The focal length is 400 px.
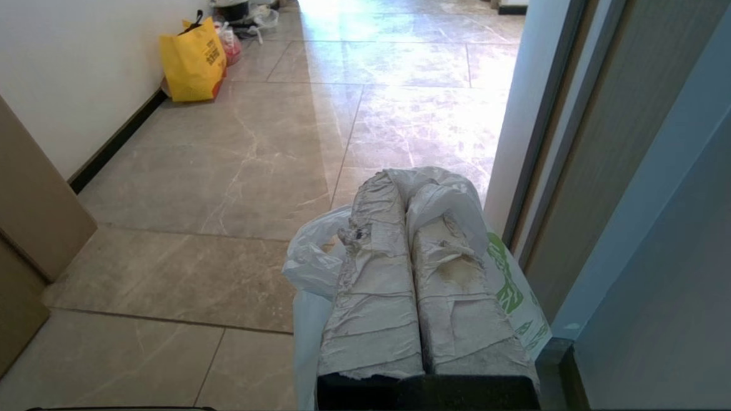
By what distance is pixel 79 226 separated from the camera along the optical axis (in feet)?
3.39

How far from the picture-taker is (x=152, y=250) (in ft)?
3.41

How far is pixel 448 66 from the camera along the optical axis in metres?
1.71

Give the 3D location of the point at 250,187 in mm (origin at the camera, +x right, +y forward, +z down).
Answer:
(-342, 1201, -54)

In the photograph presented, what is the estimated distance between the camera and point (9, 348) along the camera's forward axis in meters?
0.81

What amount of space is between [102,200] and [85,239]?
0.17m

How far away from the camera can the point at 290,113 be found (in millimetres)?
1489

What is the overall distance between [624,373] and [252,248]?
0.82 meters

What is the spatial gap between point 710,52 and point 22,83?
1.39 meters

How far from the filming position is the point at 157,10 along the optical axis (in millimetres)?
1533

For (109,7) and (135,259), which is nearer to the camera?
(135,259)

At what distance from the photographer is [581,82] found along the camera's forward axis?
0.43 meters

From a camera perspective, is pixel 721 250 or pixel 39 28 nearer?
pixel 721 250

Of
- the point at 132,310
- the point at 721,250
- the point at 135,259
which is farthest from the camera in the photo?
the point at 135,259

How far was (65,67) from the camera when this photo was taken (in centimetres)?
115.5

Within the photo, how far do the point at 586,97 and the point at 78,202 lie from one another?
1.14 metres

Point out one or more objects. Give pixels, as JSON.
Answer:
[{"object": "trash bag", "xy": [312, 260]}]

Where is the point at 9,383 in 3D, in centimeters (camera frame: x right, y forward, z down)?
(-70.8, 79.9, 35.5)
